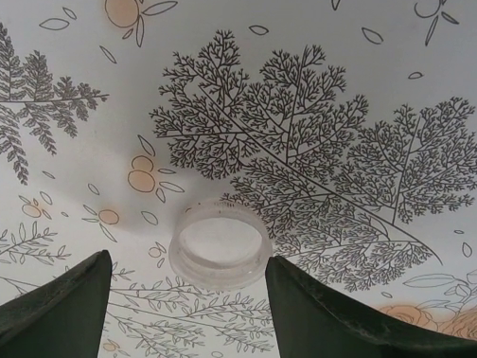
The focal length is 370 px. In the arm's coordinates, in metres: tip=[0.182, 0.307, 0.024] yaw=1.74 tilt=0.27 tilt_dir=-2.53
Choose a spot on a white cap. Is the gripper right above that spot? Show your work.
White cap: at (220, 244)
Going straight down, the gripper lands at: (191, 241)
Offset right in the picture ~ 0.012 m
Offset up in the picture ~ -0.001 m
Picture right, in the arm's axes = (cos(yaw), sin(yaw)) = (cos(1.74), sin(1.74)) = (-0.168, 0.986)
Picture up, in the arm's axes = (-sin(yaw), cos(yaw)) = (-0.986, -0.168)
Move = offset right * picture right + offset up * picture up = 0.012 * (-0.168, 0.986) + (-0.001) * (-0.986, -0.168) = (-0.001, 0.012) m
Target = tip + move = (0.182, 0.307) + (-0.001, 0.012) = (0.181, 0.319) m
Distance to move = sqrt((-0.001)**2 + 0.012**2) = 0.012 m
Lined up (within 0.02 m)? 0.012 < 0.02, so yes
